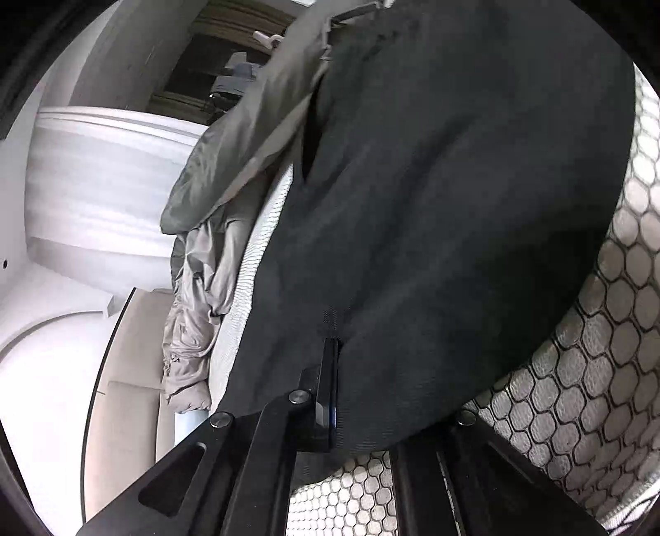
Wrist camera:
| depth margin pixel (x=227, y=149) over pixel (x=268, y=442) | 40.9 centimeters |
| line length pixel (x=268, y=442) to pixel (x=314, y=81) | 52.0 centimeters |
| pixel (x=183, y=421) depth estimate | 87.4 centimeters |
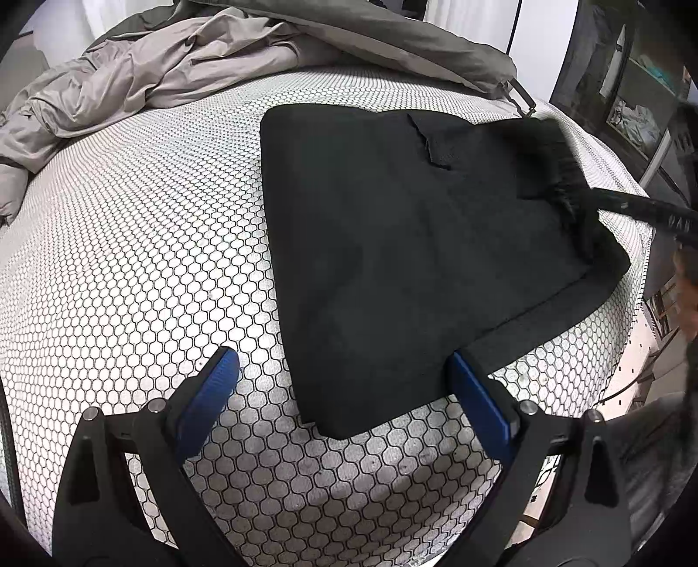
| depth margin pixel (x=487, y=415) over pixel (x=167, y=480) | 3.5 centimeters |
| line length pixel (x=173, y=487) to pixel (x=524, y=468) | 8.5 centimeters |
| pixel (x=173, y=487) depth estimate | 4.1 centimeters |
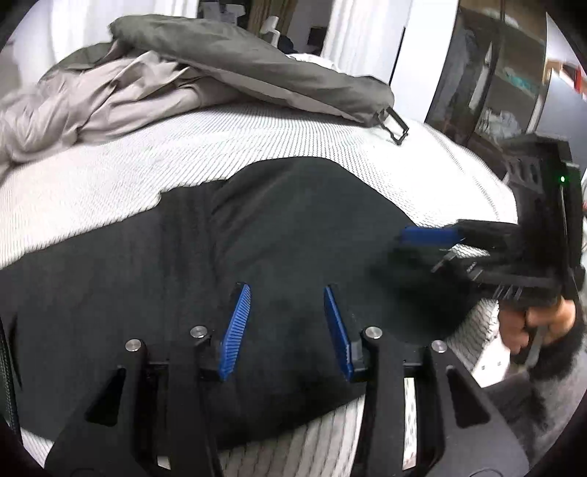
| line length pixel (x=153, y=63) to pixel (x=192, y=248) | 63.1 centimeters |
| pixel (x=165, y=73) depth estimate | 47.0 centimeters |
